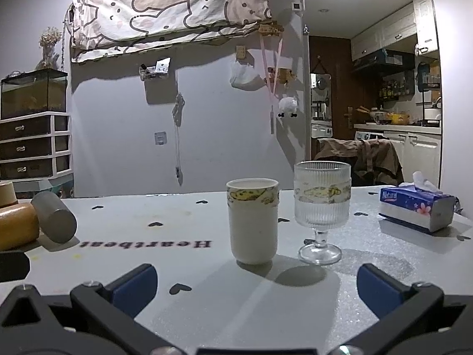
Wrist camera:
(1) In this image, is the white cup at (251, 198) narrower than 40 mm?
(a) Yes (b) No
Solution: (b) No
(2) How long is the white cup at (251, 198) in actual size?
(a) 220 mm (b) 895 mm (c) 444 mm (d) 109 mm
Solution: (d) 109 mm
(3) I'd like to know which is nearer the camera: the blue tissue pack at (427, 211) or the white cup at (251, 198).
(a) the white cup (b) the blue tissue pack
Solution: (a) the white cup
